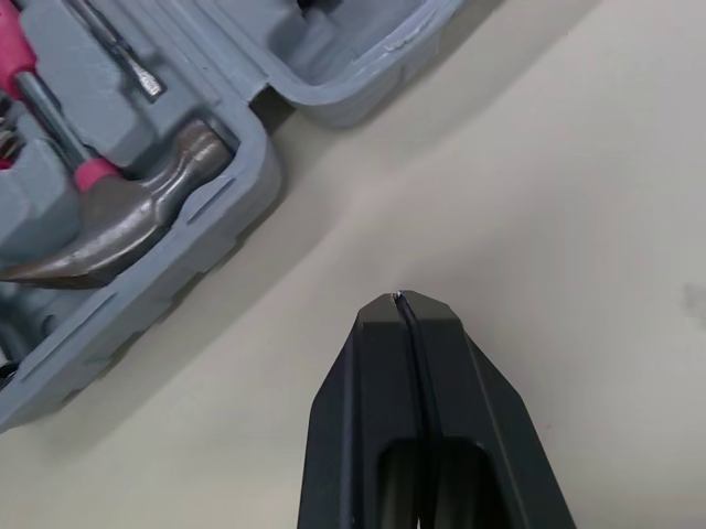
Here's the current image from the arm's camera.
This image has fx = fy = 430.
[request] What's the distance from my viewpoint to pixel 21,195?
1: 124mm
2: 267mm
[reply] 1
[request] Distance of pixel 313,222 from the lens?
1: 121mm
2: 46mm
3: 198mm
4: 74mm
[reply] 1
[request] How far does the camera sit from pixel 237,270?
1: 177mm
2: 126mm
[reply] 2
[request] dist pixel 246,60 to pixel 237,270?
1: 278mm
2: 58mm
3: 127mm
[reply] 2
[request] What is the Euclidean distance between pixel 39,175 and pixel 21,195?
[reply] 8mm.
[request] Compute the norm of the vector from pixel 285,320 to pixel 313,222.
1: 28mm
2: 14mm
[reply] 1
